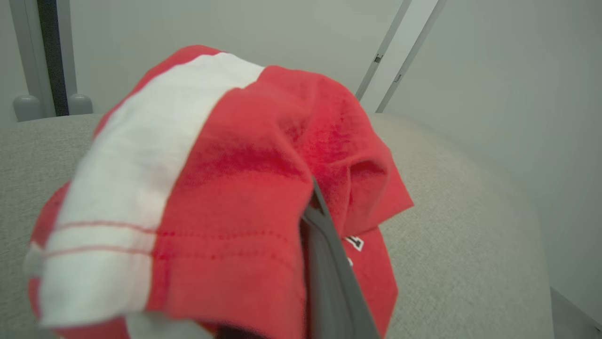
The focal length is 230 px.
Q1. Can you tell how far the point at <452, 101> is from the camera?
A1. 705 millimetres, roughly.

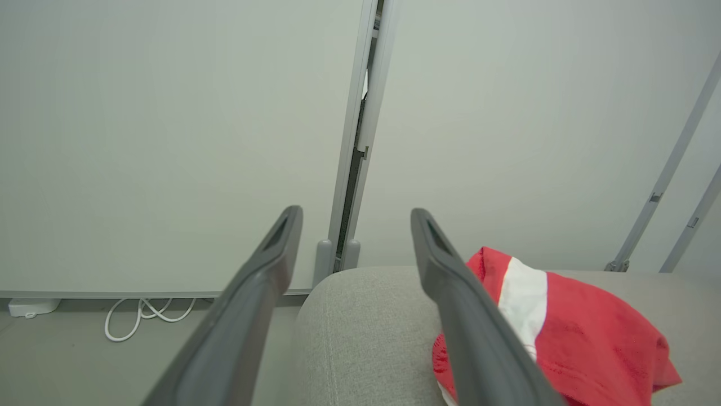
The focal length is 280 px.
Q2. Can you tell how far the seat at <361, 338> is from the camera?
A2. 321 millimetres, roughly.

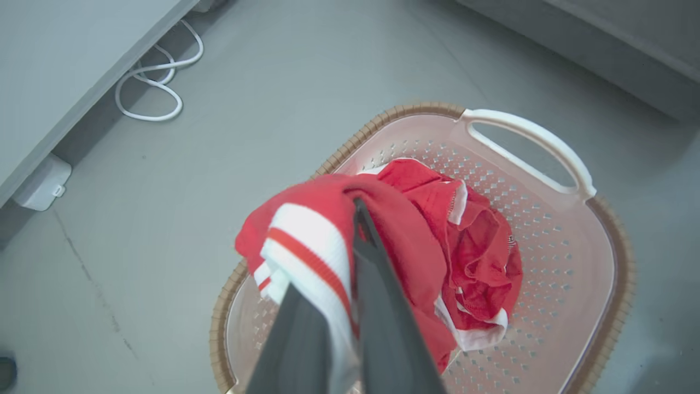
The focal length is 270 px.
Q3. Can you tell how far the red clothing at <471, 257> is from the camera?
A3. 253 millimetres, roughly.

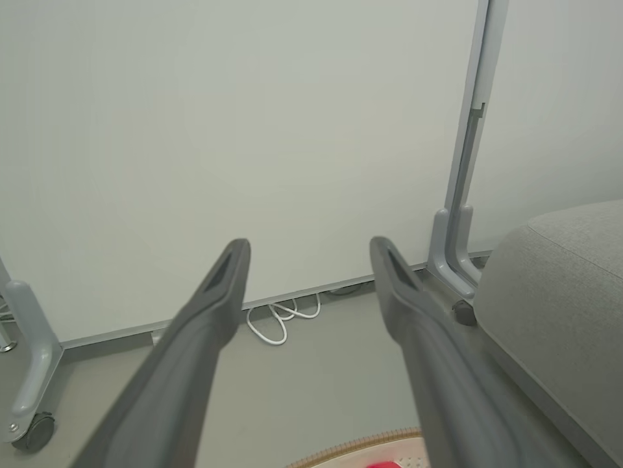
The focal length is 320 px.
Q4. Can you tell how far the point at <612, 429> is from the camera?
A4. 389 millimetres, roughly.

